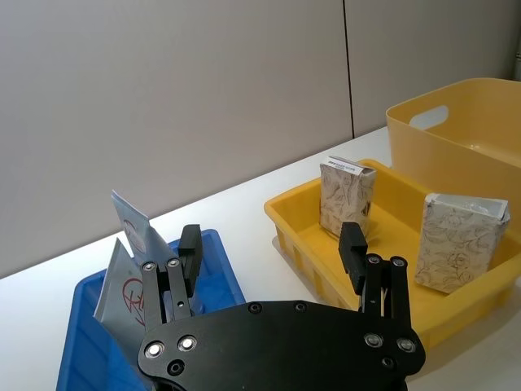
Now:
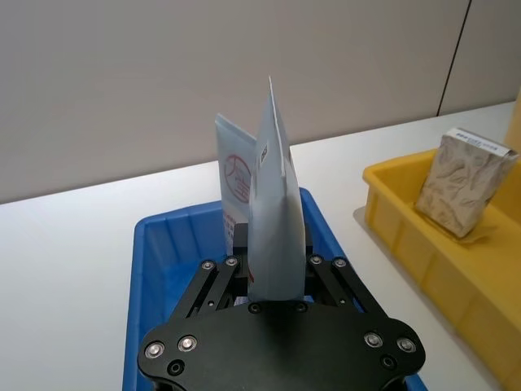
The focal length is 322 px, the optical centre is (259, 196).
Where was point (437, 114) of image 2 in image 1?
[353, 136]
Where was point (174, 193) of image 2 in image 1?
hidden
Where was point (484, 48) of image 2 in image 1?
[374, 77]
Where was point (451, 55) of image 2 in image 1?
[346, 88]
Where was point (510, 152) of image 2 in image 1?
[365, 170]
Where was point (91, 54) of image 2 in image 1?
[27, 150]
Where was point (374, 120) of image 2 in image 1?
[296, 152]
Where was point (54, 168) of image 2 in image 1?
[12, 248]
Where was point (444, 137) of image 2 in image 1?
[321, 165]
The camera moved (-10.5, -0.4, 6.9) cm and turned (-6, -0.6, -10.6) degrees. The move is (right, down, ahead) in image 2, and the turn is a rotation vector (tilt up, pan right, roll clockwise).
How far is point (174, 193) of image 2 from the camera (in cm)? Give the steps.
Same point in image 1: hidden, so can't triangulate
Estimated depth ≈ 46.3 cm
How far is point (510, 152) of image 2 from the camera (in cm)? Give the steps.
Same point in image 1: (365, 170)
Lens distortion: small
Without the rotation = (365, 170) rotated by (6, 0.6, 10.6) degrees = (376, 156)
Shift in x = 376 - 510 = -134 px
Pixels from centre = 376 - 259 = 117 px
Depth = (focal length * move right - pixels from centre * move ahead) / shift = (322 * (-10.5) - 117 * 6.9) / (-134) = (-3381 - 807.3) / (-134) = -4188.3 / (-134) = 31.3 cm
